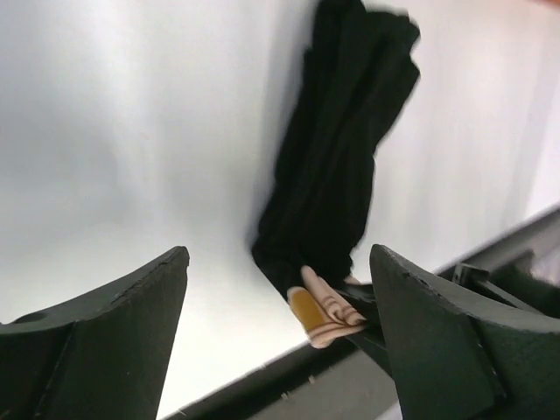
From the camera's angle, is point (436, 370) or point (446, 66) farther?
point (446, 66)

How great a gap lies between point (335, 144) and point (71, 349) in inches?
6.67

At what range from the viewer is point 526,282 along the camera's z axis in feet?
1.553

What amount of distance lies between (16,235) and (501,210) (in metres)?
0.514

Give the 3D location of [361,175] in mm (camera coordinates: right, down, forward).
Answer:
(52, -22, 226)

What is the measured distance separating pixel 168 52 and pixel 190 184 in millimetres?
64

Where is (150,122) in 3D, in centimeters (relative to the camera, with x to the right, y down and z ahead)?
(-6.3, -4.1, 16.2)

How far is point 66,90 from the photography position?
0.456ft

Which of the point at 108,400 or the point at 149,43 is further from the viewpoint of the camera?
the point at 149,43

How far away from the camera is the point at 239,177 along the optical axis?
0.652ft

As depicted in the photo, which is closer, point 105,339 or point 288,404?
point 105,339

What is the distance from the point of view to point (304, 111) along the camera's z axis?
205 mm

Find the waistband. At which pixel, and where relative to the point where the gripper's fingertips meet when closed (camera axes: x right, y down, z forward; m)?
(324, 311), offset (0.025, 0.040, 0.042)

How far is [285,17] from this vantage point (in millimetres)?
190

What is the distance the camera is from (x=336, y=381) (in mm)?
307

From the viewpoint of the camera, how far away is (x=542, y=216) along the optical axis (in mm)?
574

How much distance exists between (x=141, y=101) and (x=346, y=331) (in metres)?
0.160

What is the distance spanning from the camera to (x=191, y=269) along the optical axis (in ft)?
0.637

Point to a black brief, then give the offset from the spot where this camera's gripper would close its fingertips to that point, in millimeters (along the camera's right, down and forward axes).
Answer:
(337,149), offset (34, -53, 56)
